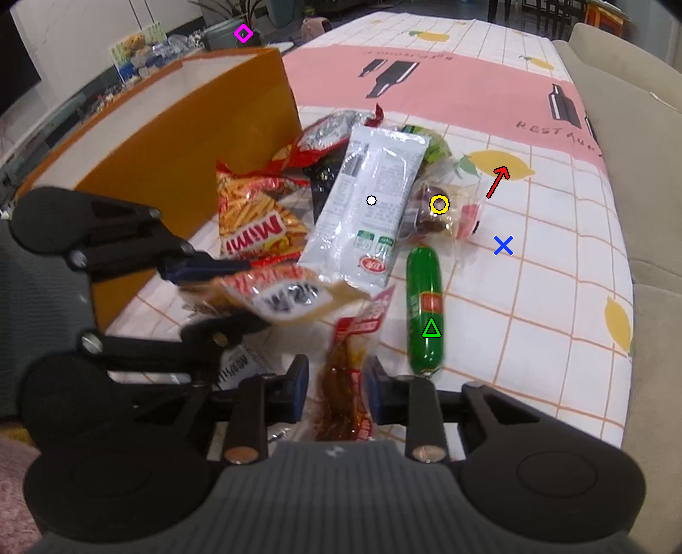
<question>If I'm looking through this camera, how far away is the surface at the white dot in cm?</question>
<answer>20.9 centimeters</answer>
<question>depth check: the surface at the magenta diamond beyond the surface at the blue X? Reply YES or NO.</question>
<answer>YES</answer>
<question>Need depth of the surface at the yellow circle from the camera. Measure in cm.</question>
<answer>20.4 centimeters</answer>
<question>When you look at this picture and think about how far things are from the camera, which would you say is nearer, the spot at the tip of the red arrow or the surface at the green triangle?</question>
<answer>the surface at the green triangle</answer>
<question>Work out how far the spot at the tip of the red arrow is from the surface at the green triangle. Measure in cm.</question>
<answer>19.2 centimeters</answer>
